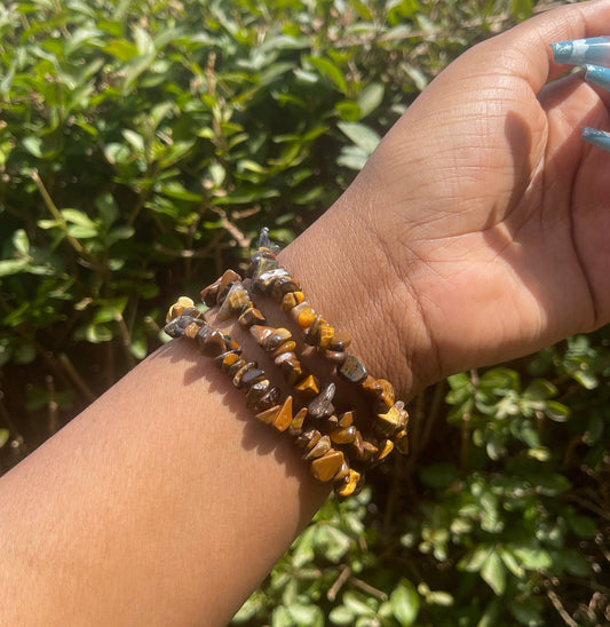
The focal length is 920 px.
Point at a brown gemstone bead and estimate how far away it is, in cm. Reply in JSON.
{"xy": [234, 301], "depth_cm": 26.2}
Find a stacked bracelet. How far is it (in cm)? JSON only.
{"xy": [310, 398], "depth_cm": 25.4}
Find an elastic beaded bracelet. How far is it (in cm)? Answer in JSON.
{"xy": [326, 340], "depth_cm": 25.3}
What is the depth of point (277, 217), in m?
0.350
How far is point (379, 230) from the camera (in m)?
0.277
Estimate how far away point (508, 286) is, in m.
0.288
